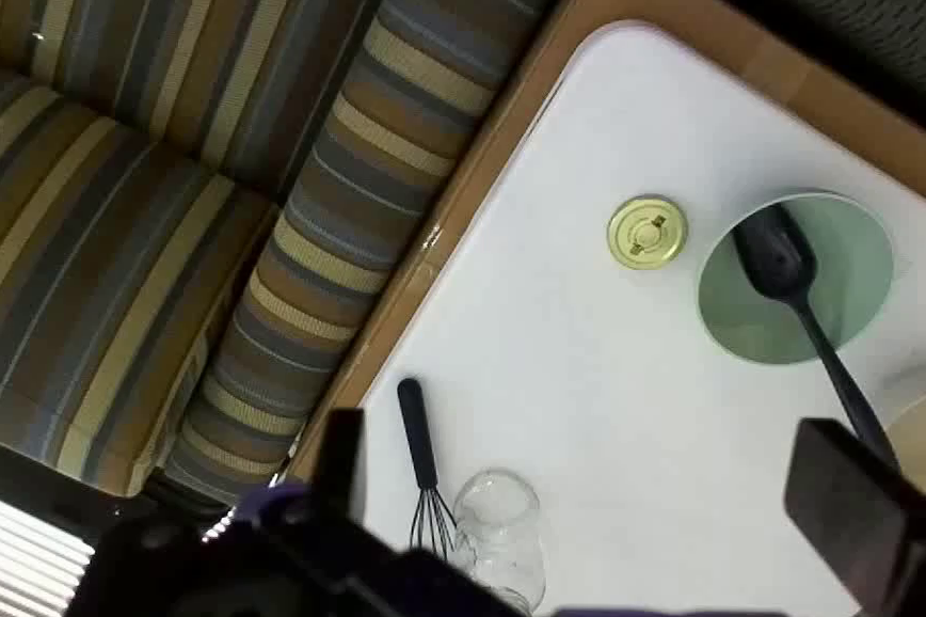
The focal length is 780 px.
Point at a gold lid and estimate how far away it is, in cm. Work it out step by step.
Location: (648, 233)
Opposite edges: (606, 232), (687, 232)
Size in pixels = 687 - 606 = 81 px
Real size ≈ 6.9 cm
Distance from the camera = focal length · real size / size in pixels = 780 · 6.9 / 81 = 66.4 cm
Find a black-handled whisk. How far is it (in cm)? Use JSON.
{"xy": [419, 433], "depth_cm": 79.8}
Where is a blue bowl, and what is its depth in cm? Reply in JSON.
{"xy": [861, 255], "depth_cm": 63.9}
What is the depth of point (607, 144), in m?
0.654
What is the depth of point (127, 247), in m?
0.827
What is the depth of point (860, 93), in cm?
65.8
